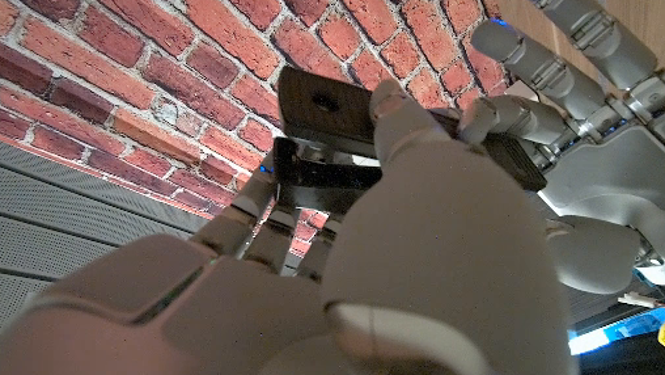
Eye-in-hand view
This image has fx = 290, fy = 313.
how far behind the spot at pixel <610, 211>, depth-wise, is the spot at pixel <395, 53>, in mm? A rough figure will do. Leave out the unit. 456
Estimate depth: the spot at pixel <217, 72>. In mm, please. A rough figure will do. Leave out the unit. 578
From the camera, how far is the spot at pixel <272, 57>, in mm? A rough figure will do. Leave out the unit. 582
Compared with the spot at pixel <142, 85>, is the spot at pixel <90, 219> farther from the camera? Yes.
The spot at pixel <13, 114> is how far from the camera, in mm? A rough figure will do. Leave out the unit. 542
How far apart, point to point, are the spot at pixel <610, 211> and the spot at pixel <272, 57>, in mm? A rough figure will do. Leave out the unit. 551
